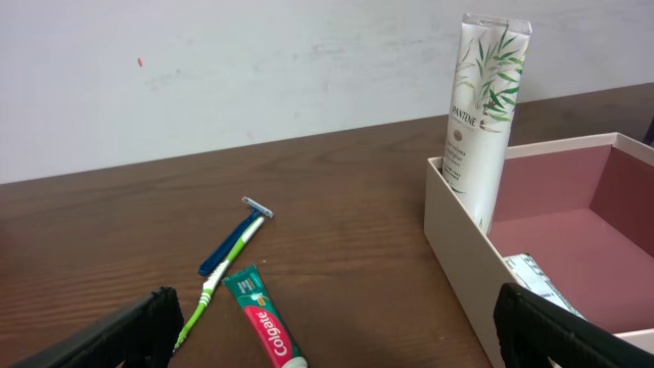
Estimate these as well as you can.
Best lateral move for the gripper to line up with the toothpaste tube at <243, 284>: left.
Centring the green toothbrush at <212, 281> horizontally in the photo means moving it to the right.
